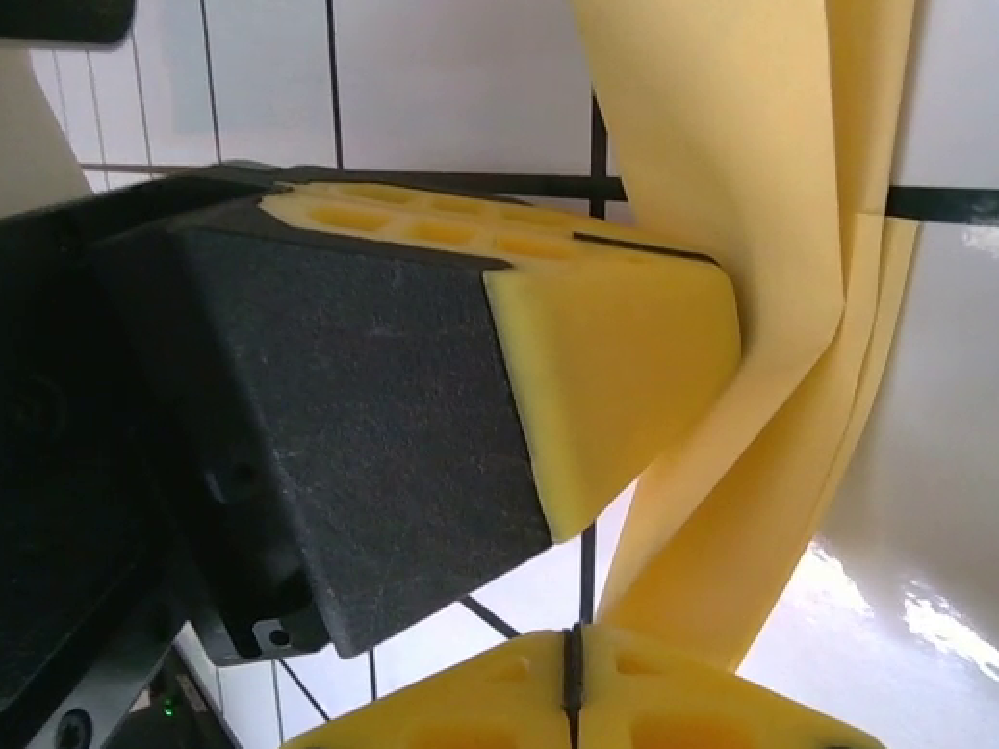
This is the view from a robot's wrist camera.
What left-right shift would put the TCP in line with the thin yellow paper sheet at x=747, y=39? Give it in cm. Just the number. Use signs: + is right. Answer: 2.2
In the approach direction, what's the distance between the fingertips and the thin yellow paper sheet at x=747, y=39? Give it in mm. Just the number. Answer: 39
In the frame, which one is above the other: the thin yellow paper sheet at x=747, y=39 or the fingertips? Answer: the thin yellow paper sheet at x=747, y=39
